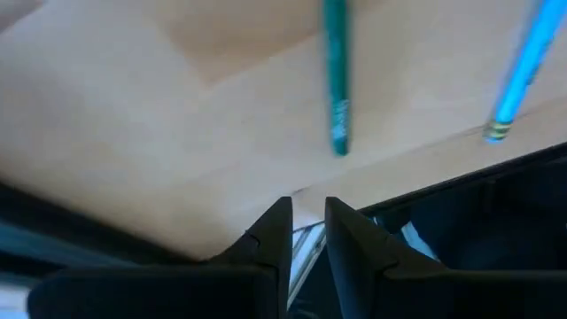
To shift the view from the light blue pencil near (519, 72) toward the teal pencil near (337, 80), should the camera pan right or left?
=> left
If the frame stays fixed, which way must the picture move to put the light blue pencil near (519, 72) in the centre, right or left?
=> left
